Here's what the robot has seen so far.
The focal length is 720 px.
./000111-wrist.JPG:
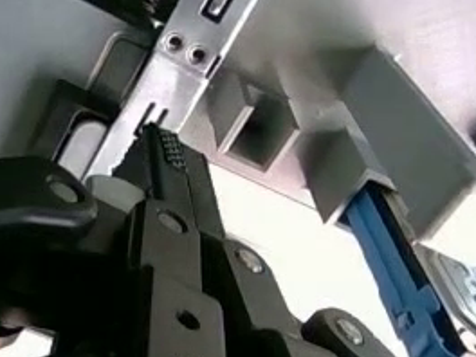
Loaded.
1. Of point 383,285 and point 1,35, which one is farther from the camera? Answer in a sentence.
Point 383,285 sits farther back.
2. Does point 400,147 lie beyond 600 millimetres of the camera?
no
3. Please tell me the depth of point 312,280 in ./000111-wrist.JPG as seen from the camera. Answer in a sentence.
It's 444 millimetres away.
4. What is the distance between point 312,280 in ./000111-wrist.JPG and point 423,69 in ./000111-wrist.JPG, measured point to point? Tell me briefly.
About 141 millimetres apart.
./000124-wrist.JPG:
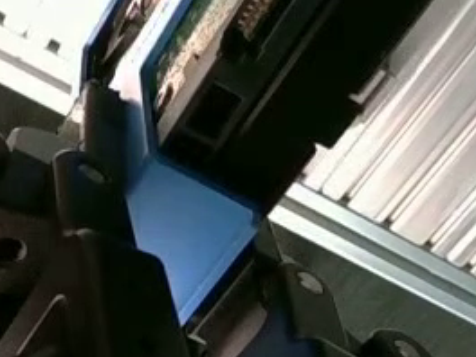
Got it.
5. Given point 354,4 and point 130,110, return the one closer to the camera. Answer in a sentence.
The nearer one is point 354,4.
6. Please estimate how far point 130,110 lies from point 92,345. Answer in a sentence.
It comes to 77 millimetres.
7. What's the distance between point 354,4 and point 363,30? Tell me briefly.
Around 4 millimetres.
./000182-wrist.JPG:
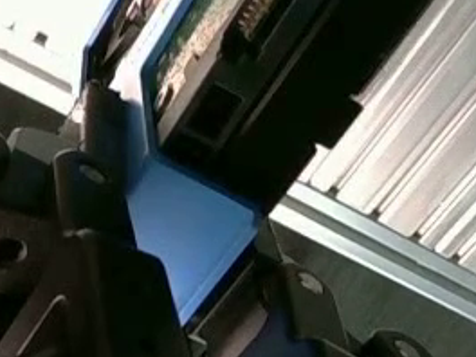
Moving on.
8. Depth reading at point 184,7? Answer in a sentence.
I'd say 156 millimetres.
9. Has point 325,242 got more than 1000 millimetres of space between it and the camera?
no
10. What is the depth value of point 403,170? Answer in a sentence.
The depth is 545 millimetres.
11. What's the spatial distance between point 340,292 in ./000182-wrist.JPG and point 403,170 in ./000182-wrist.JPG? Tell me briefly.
Straight line: 1124 millimetres.
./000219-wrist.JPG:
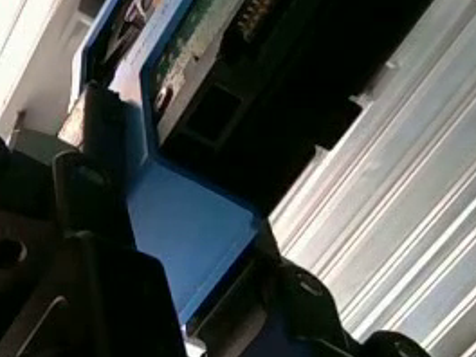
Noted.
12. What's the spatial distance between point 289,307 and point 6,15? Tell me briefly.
approx 393 millimetres
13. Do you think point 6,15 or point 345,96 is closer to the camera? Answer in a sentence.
Point 345,96 is closer to the camera.
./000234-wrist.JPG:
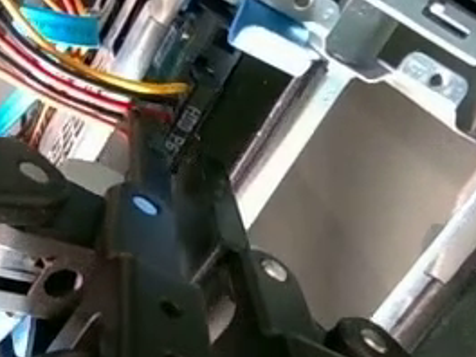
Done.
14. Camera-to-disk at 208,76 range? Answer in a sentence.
The disk at 208,76 sits about 154 millimetres away.
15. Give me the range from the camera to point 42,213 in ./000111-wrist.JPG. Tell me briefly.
Estimated at 101 millimetres.
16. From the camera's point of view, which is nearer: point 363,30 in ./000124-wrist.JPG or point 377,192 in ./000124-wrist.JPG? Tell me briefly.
Point 363,30 in ./000124-wrist.JPG.
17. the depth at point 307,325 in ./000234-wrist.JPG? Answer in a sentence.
The camera is 116 millimetres from point 307,325 in ./000234-wrist.JPG.
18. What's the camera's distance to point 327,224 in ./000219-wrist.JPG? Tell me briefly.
564 millimetres from the camera.
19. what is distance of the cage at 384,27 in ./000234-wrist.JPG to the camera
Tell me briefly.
Roughly 156 millimetres.
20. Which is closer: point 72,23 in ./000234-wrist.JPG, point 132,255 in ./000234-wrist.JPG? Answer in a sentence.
The nearer one is point 132,255 in ./000234-wrist.JPG.
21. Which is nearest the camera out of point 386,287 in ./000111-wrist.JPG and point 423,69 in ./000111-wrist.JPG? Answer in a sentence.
Point 386,287 in ./000111-wrist.JPG is in front.
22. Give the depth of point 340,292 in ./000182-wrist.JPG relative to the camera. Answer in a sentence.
The depth is 1633 millimetres.
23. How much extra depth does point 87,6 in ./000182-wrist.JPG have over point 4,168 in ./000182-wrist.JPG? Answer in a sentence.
The gap is 352 millimetres.
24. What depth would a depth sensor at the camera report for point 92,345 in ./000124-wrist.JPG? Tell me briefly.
Approximately 77 millimetres.
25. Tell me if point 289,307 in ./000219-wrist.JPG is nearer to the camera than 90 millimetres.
no
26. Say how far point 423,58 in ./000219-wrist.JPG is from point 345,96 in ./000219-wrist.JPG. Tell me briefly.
approx 402 millimetres
